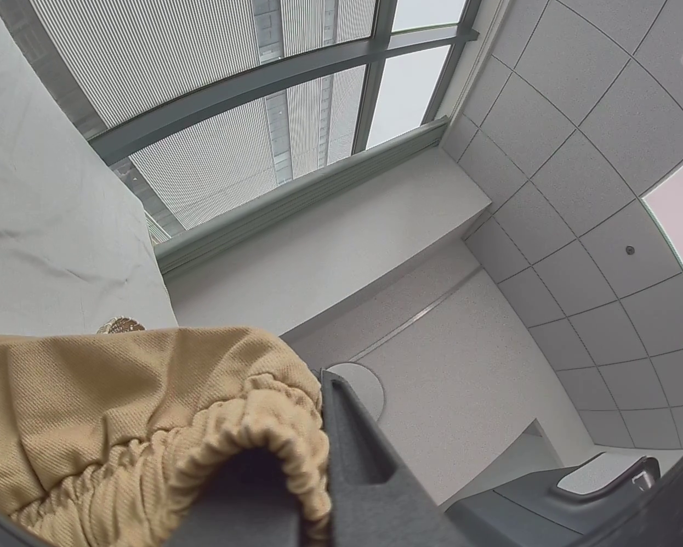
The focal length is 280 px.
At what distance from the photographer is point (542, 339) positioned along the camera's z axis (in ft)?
9.267

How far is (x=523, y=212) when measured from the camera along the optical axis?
89.00 inches

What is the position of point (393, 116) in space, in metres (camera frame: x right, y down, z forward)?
(0.455, -1.259, 2.086)

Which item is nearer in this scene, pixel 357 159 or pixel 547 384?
pixel 357 159

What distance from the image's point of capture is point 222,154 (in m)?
1.395

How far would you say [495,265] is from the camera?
293.1cm

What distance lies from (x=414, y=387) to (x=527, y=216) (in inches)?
72.49

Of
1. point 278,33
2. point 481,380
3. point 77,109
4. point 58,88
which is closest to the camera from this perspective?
point 58,88

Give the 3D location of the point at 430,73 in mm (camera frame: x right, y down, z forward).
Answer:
(746, -1527, 1856)

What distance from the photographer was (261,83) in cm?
112.9

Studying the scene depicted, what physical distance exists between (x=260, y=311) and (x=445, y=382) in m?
1.930

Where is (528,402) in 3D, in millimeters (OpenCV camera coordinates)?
(2026, 1444, 2741)

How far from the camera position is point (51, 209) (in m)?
0.470

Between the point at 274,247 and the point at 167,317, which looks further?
the point at 274,247

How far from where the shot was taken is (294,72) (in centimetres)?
117.8

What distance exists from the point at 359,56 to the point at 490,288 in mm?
2735

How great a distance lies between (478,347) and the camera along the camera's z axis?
2.850 metres

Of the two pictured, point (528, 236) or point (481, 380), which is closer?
point (528, 236)

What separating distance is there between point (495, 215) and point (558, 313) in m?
1.147

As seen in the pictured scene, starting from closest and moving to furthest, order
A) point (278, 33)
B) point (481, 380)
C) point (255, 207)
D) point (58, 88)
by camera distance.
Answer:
point (58, 88)
point (278, 33)
point (255, 207)
point (481, 380)

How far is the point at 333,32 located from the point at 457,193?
1.795 m

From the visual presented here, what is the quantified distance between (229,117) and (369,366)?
2.340 meters

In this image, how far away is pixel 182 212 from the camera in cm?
158.0
